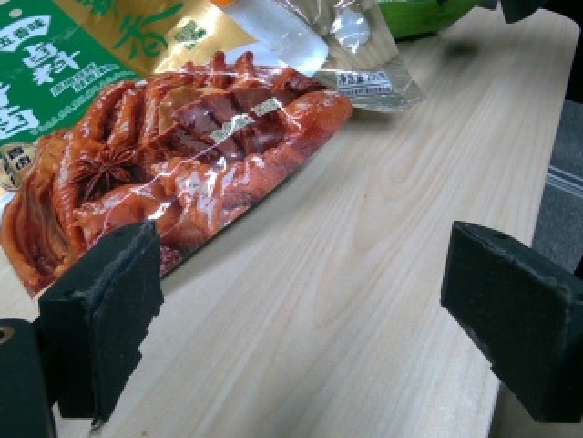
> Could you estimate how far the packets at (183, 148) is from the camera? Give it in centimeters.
17.5 centimeters
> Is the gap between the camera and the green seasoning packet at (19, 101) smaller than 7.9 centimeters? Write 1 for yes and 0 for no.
0
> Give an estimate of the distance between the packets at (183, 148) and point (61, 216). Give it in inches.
2.3 inches
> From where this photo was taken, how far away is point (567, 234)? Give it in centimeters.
107.3 centimeters
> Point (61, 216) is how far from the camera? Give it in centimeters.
15.9 centimeters
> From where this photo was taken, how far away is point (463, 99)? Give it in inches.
10.6 inches
